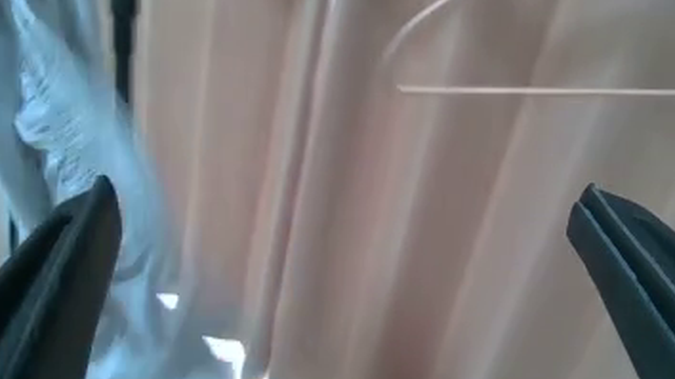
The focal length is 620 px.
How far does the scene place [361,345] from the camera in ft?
3.345

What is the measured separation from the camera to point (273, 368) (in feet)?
3.803

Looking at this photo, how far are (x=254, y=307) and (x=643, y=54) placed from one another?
0.753 metres

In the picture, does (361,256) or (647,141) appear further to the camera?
(361,256)

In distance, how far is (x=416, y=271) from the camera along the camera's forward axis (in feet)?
3.025

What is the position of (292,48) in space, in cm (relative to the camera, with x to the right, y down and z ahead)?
(-6.3, -19.8, 88.2)

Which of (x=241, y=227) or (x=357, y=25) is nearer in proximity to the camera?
(x=357, y=25)

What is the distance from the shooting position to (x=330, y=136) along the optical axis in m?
0.921

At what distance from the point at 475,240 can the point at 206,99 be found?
50.6cm

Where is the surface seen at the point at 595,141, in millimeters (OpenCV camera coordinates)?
(290, -53, 708)

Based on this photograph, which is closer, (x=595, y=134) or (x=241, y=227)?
(x=595, y=134)

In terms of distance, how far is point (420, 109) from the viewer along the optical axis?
2.670 ft

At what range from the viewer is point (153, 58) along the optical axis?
3.357ft

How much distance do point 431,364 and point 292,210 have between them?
332 mm

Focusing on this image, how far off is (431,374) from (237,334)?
0.411 m

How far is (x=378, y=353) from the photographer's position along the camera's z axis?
101.2 centimetres

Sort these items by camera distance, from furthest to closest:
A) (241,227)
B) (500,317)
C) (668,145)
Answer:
(241,227) > (500,317) > (668,145)

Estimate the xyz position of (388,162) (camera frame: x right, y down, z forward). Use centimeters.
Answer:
(7.1, -3.6, 87.0)

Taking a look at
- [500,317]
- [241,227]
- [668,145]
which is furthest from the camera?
[241,227]

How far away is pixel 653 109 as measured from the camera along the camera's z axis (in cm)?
66.9

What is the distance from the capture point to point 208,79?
1.023 m

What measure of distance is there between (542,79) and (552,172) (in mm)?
111

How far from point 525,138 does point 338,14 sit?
0.966 feet
